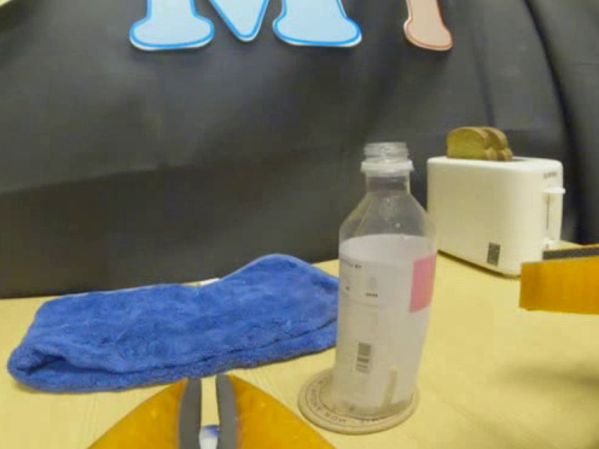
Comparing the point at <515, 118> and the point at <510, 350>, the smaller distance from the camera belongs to the point at <510, 350>.
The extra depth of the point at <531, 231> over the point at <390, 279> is ten inches.
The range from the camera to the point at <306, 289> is sixteen inches.
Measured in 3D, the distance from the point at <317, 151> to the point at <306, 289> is eleven inches.
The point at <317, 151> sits twenty-three inches from the camera.
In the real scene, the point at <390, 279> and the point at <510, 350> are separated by eight inches, point to point.
